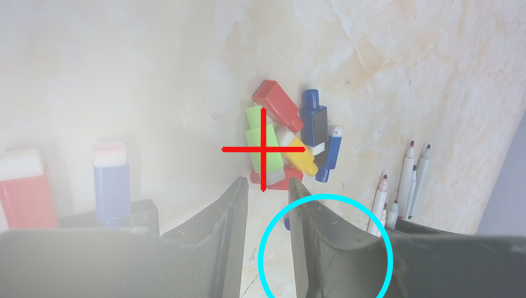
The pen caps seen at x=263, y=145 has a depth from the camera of 13.9 centimeters.
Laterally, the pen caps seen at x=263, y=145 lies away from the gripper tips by 0.2 centimeters left.
